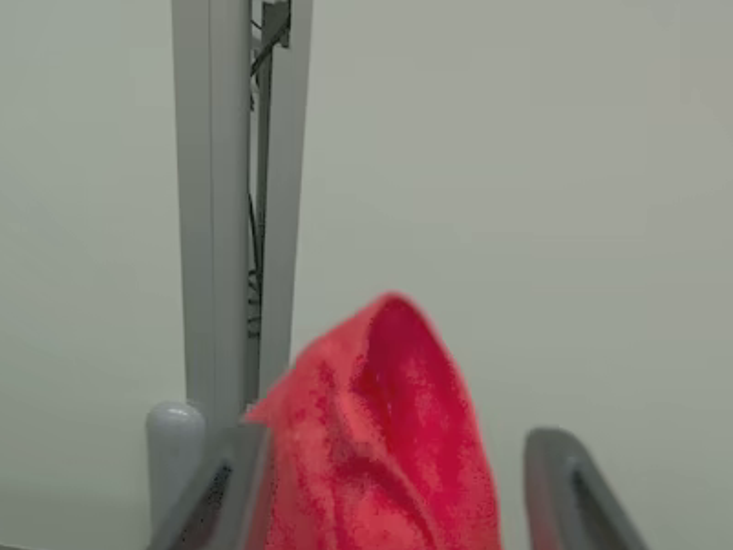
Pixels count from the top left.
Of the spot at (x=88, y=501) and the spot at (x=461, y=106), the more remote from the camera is the spot at (x=88, y=501).
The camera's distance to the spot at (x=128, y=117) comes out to 462 mm.
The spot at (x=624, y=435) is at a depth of 501 mm.
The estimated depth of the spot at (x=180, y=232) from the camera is 490 mm.
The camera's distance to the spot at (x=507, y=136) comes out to 433 mm.
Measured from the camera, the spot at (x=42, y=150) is 475 mm away.
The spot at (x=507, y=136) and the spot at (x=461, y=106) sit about 26 mm from each other.
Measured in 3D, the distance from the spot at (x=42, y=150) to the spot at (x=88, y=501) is 242 mm.
